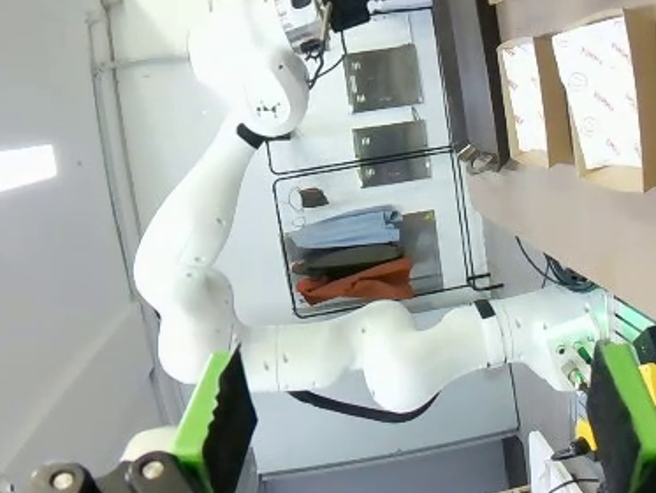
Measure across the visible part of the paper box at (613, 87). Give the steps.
True size ≈ 14.5 cm
Edge pixels: (600, 16), (634, 191)
Apparent size = √((634 - 600)² + (191 - 16)²) = 178 px
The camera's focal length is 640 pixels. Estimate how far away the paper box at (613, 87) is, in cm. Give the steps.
Distance = focal length × true size / apparent size = 640 × 14.5 / 178 = 52.1 cm
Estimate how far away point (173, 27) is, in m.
4.243
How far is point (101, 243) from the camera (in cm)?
371.0
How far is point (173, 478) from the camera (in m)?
0.087
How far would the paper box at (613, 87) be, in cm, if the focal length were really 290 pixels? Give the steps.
Distance = focal length × true size / apparent size = 290 × 14.5 / 178 = 23.6 cm
